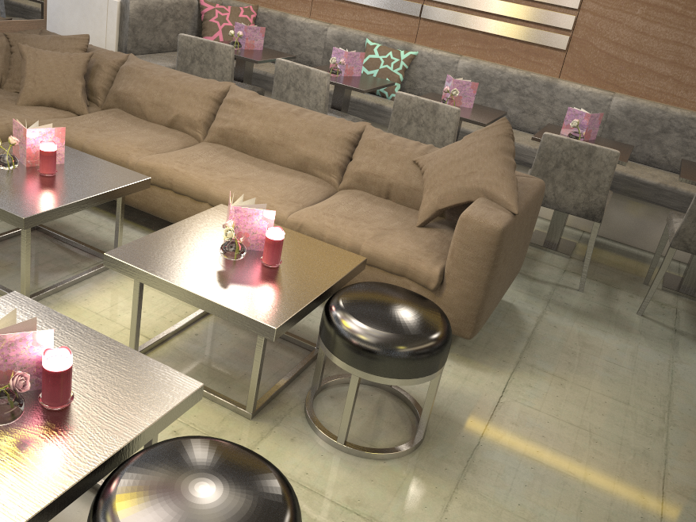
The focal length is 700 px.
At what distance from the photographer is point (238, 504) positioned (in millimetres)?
1375

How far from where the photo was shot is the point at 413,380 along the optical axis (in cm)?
213

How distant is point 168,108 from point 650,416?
2648mm

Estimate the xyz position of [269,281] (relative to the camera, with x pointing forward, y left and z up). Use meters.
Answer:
(2.29, 0.26, -0.07)

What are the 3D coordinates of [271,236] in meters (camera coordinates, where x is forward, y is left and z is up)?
(2.33, 0.26, 0.08)

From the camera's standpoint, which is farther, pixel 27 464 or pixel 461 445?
pixel 461 445

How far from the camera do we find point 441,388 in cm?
267

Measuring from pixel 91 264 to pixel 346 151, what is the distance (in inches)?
49.8

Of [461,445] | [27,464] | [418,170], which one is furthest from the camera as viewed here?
[418,170]

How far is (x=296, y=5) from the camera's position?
545 centimetres

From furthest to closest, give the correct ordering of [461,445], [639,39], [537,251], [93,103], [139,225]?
1. [639,39]
2. [537,251]
3. [93,103]
4. [139,225]
5. [461,445]

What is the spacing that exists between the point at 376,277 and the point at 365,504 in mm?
995

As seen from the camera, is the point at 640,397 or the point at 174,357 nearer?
the point at 174,357

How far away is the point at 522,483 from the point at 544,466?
141mm

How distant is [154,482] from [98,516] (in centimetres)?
12

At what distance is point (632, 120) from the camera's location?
14.9 ft

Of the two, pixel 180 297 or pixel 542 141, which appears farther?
pixel 542 141

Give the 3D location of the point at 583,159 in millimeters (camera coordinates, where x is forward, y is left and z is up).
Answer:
(3472, -1163, 500)

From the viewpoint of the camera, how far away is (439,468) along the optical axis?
2263mm

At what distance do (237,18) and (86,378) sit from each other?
13.7 feet

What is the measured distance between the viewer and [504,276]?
2.88 metres

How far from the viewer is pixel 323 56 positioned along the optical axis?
5297mm

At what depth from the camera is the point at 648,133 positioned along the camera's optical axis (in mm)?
4515
